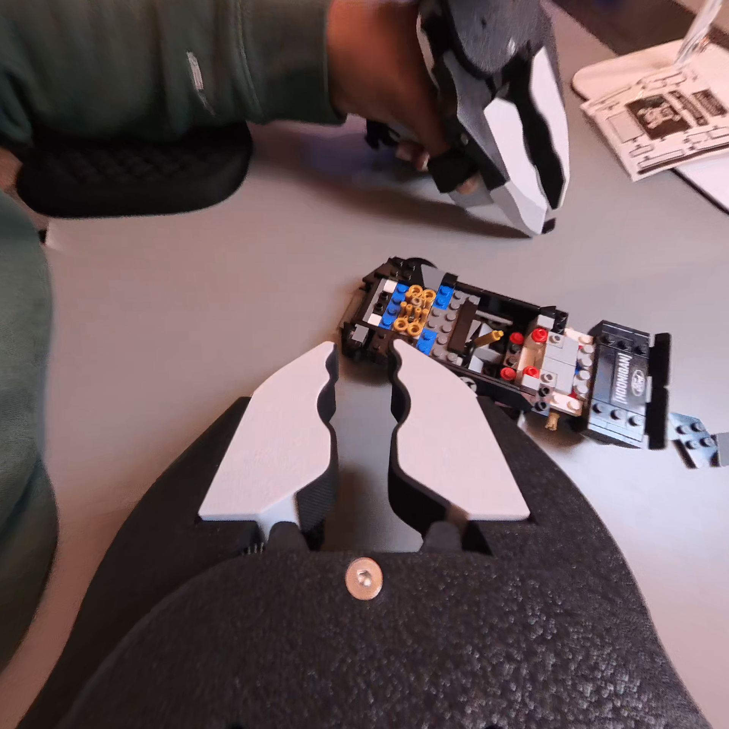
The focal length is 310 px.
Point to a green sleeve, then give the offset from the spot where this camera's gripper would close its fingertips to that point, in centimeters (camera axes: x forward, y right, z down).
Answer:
[158, 63], offset (6.0, -13.8, -19.3)

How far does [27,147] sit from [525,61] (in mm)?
378

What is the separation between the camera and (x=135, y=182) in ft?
0.775

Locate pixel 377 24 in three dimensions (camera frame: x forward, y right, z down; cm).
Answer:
(17.9, 0.8, -19.9)

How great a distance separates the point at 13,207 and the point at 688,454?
0.443 m

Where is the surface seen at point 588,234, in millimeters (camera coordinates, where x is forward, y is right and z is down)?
(225, 165, -95)

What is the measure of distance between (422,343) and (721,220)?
0.260 m

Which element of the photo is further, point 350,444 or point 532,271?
point 532,271

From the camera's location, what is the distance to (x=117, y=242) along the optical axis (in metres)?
0.237

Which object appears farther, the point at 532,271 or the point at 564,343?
the point at 532,271

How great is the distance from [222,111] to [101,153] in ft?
0.366

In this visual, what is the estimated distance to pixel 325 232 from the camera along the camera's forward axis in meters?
0.235

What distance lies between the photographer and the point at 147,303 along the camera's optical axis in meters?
0.213

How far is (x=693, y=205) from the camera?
23.4 cm

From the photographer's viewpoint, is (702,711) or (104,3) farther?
(104,3)

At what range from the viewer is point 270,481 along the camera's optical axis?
0.069 metres

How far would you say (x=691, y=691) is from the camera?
126 millimetres

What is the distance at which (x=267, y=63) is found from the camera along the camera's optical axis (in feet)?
0.658
